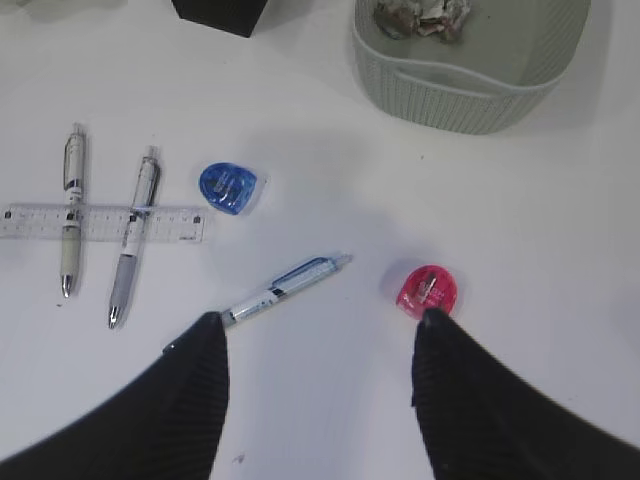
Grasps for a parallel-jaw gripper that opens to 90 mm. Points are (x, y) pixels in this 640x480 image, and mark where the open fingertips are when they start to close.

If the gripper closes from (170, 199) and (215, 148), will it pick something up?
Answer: No

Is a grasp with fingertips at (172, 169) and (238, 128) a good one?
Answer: No

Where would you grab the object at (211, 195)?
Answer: [[195, 208], [264, 167]]

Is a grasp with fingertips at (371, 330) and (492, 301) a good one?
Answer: No

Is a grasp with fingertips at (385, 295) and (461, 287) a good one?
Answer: Yes

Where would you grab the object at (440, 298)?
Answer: [[417, 255], [428, 323]]

